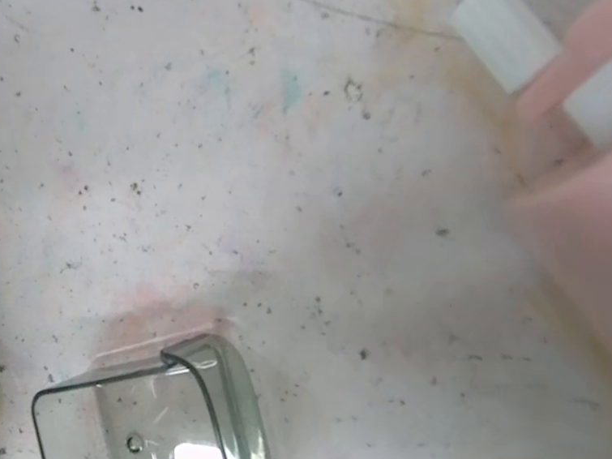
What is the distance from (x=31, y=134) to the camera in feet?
0.545

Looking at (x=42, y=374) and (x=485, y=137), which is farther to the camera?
(x=42, y=374)

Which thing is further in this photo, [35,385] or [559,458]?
[35,385]

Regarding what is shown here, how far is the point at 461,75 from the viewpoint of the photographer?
0.466ft

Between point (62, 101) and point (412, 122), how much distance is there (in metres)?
0.104

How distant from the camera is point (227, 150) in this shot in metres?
0.153

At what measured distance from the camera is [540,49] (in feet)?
0.396

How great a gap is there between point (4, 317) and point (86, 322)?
0.035 metres

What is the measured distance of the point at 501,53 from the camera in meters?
0.123

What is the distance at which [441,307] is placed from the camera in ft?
0.470

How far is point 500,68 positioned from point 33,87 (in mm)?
132

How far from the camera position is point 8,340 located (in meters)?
0.170

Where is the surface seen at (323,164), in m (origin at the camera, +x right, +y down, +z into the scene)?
(0.003, -0.015, 0.148)

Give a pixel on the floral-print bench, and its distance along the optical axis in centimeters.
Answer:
[361, 85], 14.6 centimeters

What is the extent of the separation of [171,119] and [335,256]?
0.059 meters

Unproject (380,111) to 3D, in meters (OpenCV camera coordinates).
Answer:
(0.016, -0.027, 0.146)

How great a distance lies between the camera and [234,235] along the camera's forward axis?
0.502ft
